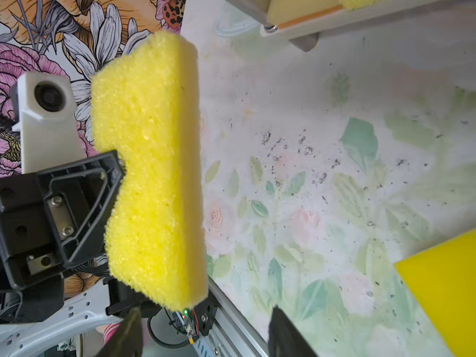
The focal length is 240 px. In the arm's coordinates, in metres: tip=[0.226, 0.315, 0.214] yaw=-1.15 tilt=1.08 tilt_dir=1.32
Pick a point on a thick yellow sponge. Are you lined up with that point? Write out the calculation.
Thick yellow sponge: at (144, 89)
Where the gripper would land if lowered straight down: (398, 262)
Offset right in the image: about -0.021 m
Offset up in the image: about 0.092 m
Image right, in the arm's axes = (cos(yaw), sin(yaw)) = (cos(-1.15), sin(-1.15)) = (0.408, -0.913)
Image up, in the arm's axes = (-sin(yaw), cos(yaw)) = (0.913, 0.408)
Move = offset right * image right + offset up * image up = -0.021 * (0.408, -0.913) + 0.092 * (0.913, 0.408) = (0.075, 0.057) m
Target = tip + move = (0.226, 0.315) + (0.075, 0.057) = (0.301, 0.372) m
Length of the move = sqrt(0.075^2 + 0.057^2) = 0.094 m
Lined up (within 0.02 m)? 0.094 >= 0.02, so no
